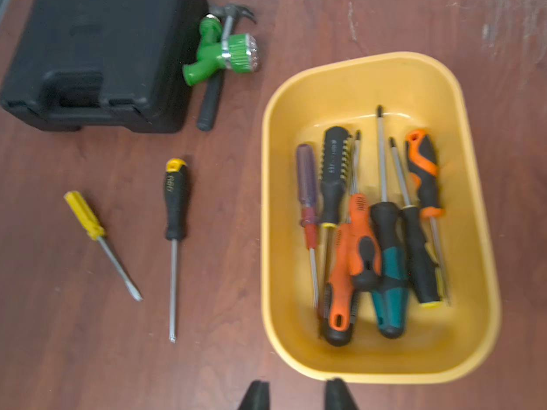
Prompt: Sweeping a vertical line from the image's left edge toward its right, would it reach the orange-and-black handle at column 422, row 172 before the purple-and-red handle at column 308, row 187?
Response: No.

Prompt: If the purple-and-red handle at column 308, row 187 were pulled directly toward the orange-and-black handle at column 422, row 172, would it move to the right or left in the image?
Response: Right.

